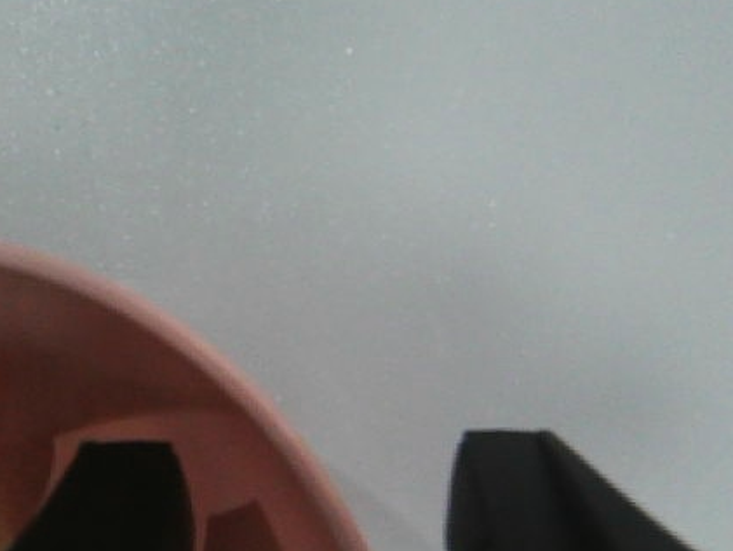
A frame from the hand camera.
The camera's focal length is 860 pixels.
Question: Range to the spot at column 664, row 238?
Answer: About 0.167 m

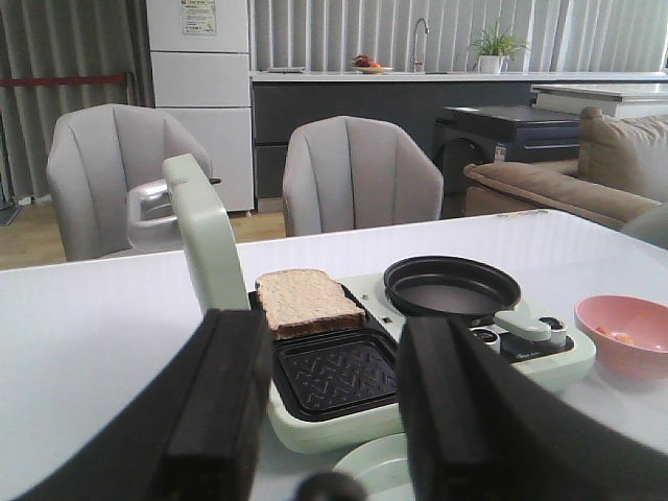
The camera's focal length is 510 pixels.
Question: Range to the spot at column 118, row 253?
Answer: About 1.674 m

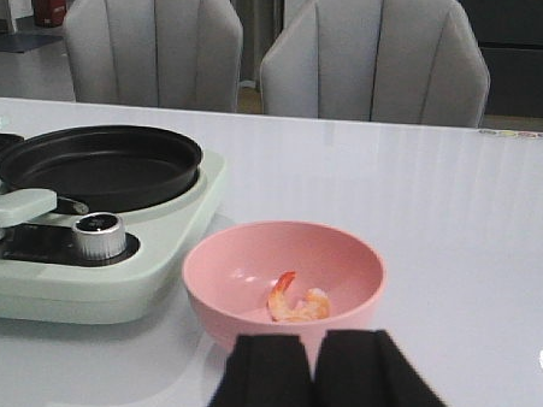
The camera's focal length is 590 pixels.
Question: Range to the spot at column 382, row 112?
Answer: About 1.322 m

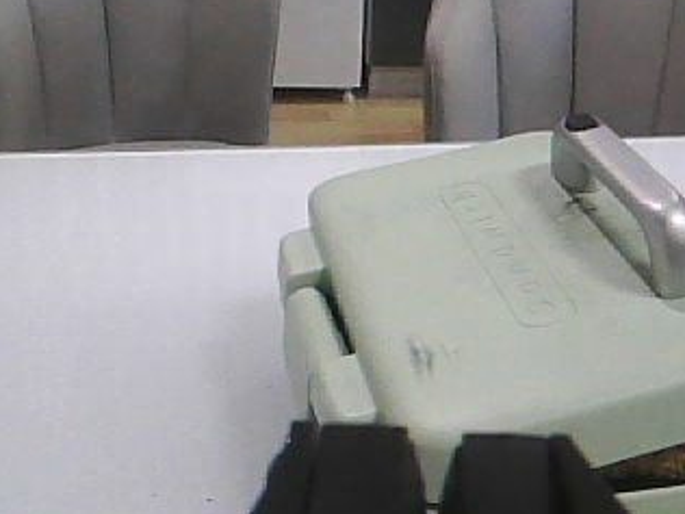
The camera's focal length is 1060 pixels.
Question: Range to the spot at column 651, row 57?
Answer: About 1.440 m

